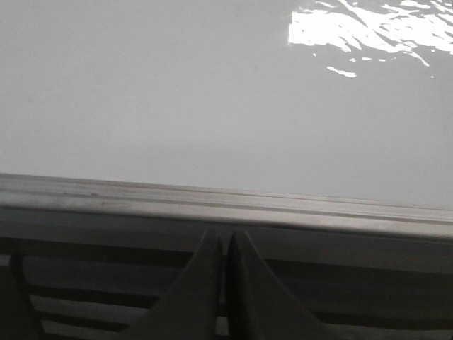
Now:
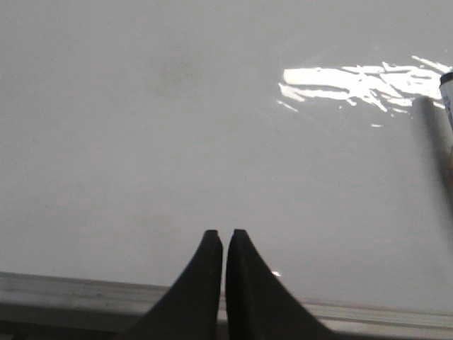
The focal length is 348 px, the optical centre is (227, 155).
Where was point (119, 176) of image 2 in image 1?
[109, 66]
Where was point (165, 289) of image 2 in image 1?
[165, 187]
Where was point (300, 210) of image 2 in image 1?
[320, 100]
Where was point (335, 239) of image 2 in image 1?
[360, 131]
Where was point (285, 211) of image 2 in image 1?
[302, 102]
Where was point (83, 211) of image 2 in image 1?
[71, 106]
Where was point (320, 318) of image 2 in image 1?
[340, 215]
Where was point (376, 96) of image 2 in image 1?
out of view
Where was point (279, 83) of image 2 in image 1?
out of view
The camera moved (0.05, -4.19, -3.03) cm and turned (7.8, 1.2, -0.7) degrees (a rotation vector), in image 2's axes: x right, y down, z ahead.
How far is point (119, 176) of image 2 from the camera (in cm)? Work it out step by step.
Match in image 1: (109, 66)
Lens distortion: small
Corrected for the turn = (109, 66) rotated by (-7.8, -1.2, 0.7) degrees = (105, 113)
Shift in y = 113 - 176 = -63 px
Pixels from centre = 113 - 155 = -42 px
Depth = (focal length × move down - pixels from centre × move ahead) / shift = (348 × (-4.19) - (-42) × (-3.03)) / (-63) = (-1458.12 - 127.26) / (-63) = -1585.38 / (-63) = 25.2 cm
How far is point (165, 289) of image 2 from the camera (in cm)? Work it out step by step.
Match in image 1: (165, 187)
Lens distortion: small
Corrected for the turn = (165, 187) rotated by (-7.8, -1.2, 0.7) degrees = (155, 235)
Shift in y = 235 - 289 = -54 px
Pixels from centre = 235 - 155 = 80 px
Depth = (focal length × move down - pixels from centre × move ahead) / shift = (348 × (-4.19) - 80 × (-3.03)) / (-54) = (-1458.12 - (-242.4)) / (-54) = -1215.72 / (-54) = 22.5 cm
